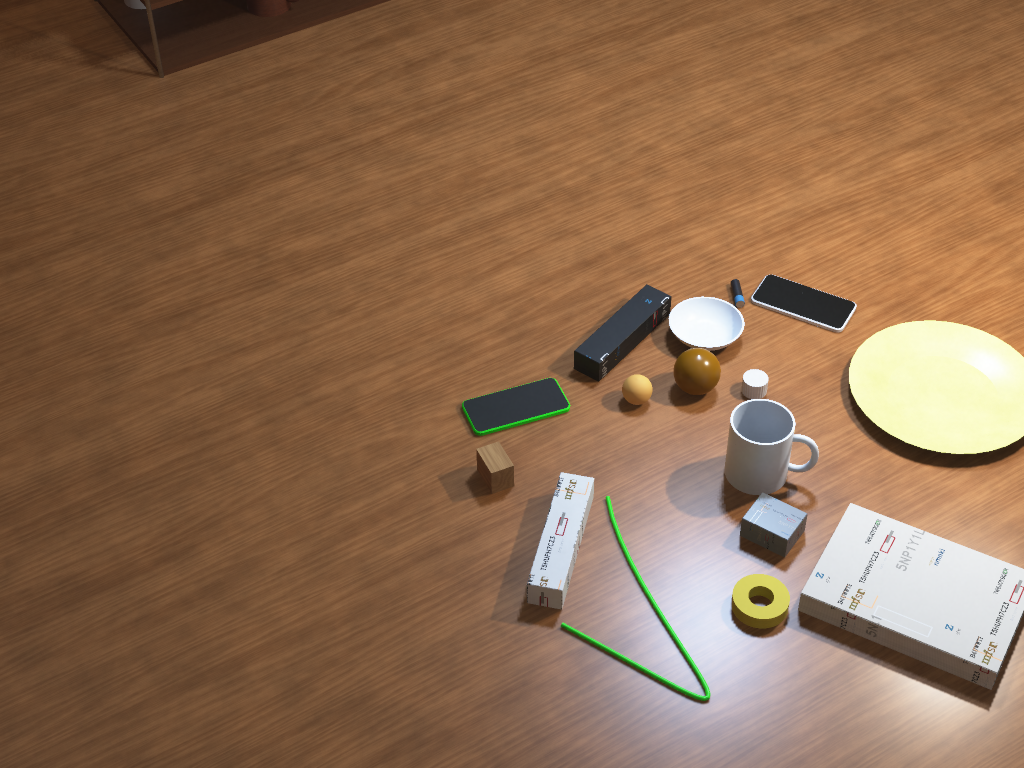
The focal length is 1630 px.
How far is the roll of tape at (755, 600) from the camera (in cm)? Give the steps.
Real size ≈ 6.9 cm
Edge pixels: (732, 597), (788, 605)
Size in the image = √((788 - 732)² + (605 - 597)²) = 57 px
Distance = focal length · real size / size in the image = 1630 · 6.9 / 57 = 197.3 cm
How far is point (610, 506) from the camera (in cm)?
215.9
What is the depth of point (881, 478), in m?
2.198
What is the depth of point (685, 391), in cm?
229.7
